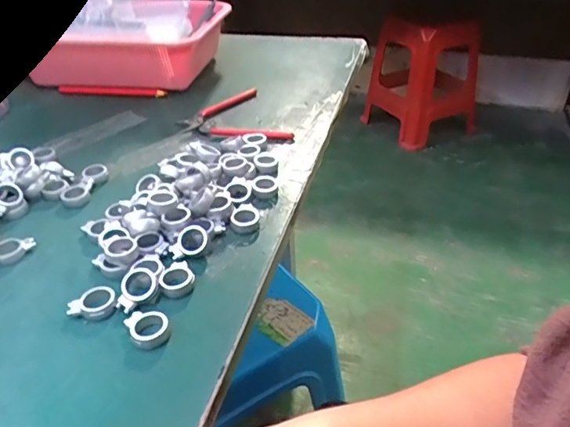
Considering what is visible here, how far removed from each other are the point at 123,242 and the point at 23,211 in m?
0.139

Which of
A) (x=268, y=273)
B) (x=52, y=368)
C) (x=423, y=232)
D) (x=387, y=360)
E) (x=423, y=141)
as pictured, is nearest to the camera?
(x=52, y=368)

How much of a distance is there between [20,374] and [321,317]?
43.6cm

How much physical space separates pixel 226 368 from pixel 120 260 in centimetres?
13.1

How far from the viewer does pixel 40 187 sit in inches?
18.92

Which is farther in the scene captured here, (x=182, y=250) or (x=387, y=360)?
(x=387, y=360)

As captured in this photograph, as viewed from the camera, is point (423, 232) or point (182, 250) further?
point (423, 232)

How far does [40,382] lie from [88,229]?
0.153 metres

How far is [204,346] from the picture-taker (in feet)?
1.082

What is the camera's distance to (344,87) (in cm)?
67.9

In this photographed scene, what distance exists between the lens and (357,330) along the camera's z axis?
124.0cm

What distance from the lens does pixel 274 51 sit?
82.9 cm

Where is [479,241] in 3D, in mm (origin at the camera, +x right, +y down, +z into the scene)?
(616, 88, 1549)

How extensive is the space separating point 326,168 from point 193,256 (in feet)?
4.594

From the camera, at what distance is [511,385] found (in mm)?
281

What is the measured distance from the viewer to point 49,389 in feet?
1.018

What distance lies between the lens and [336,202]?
65.78 inches

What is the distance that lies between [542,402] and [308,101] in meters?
0.468

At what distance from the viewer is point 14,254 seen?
0.409 m

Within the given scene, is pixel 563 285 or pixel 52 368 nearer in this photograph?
pixel 52 368

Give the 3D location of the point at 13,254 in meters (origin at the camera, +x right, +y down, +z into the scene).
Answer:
(-0.226, 0.034, 0.409)

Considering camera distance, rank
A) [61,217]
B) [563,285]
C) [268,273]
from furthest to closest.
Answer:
[563,285] → [61,217] → [268,273]

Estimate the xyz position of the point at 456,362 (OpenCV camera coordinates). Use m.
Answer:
(0.417, 0.363, 1.193)
